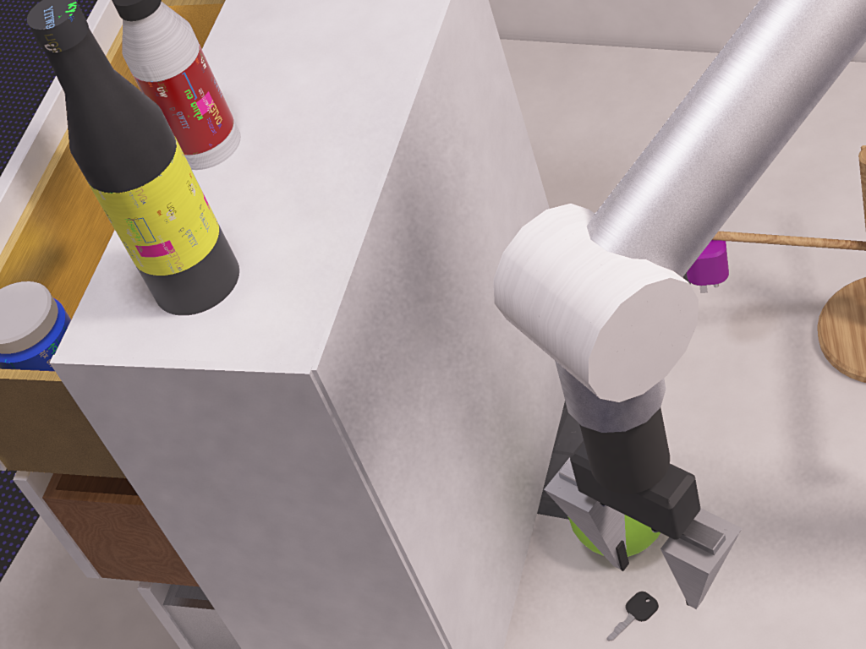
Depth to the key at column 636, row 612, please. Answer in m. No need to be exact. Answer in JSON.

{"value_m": 1.4}

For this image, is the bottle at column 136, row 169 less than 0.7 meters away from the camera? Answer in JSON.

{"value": false}

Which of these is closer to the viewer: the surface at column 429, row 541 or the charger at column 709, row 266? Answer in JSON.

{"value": "surface at column 429, row 541"}

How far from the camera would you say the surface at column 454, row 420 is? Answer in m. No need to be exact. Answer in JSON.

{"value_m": 1.3}

